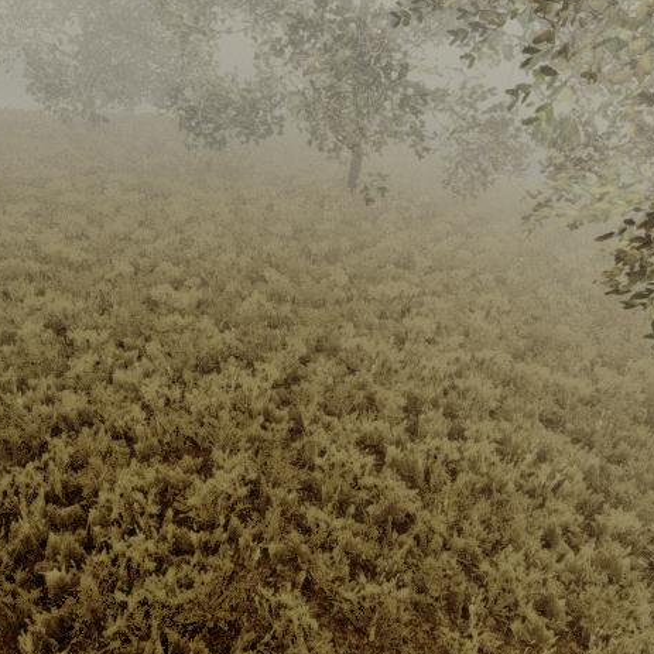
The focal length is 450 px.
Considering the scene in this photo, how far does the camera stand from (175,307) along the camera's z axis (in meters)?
7.90

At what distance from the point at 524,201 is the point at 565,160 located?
9.40m

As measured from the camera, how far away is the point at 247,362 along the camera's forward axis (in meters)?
7.46

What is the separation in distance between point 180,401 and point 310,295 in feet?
12.2

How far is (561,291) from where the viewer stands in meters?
11.0

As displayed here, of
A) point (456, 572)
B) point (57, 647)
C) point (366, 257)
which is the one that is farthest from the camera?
point (366, 257)

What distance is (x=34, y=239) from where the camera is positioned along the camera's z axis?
10.2 meters

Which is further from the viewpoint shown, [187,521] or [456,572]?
[187,521]

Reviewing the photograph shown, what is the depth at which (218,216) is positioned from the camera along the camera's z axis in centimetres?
1221

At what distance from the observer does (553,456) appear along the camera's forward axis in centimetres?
606

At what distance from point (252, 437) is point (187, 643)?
2.37m

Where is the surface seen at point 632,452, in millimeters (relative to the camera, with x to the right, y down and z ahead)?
(3941, 1628, 6171)

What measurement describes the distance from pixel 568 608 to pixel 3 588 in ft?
16.7

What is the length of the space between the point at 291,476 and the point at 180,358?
8.91ft

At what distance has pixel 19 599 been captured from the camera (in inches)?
136

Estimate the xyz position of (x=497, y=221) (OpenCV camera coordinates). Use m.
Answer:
(5.75, -3.62, 15.76)

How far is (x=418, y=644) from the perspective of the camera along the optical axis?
161 inches

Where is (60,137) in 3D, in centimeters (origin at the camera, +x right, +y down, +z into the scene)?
(-1209, -856, 1957)

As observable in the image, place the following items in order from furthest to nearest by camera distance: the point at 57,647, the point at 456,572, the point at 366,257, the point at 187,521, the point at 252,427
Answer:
the point at 366,257 → the point at 252,427 → the point at 187,521 → the point at 456,572 → the point at 57,647

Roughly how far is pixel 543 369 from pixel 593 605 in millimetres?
3442

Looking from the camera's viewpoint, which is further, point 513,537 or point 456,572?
point 513,537

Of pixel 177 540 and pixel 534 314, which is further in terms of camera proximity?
pixel 534 314

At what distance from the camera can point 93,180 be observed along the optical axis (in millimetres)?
14334
